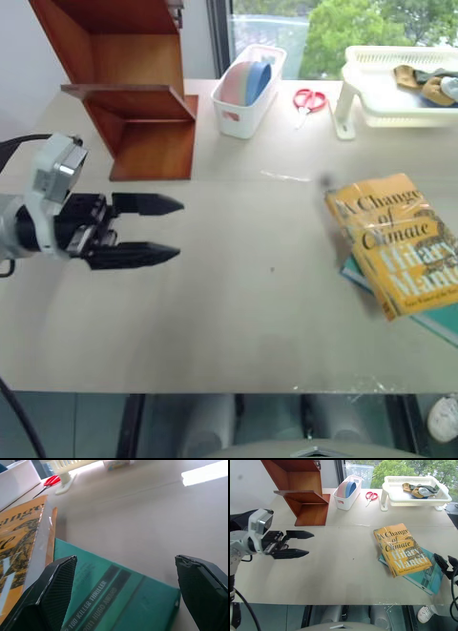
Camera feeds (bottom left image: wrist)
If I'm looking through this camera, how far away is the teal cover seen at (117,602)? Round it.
4 inches
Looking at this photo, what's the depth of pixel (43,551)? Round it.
6 inches
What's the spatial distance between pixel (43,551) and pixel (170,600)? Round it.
5 inches
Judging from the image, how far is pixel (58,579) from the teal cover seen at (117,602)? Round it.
2 inches
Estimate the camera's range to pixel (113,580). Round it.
4 inches
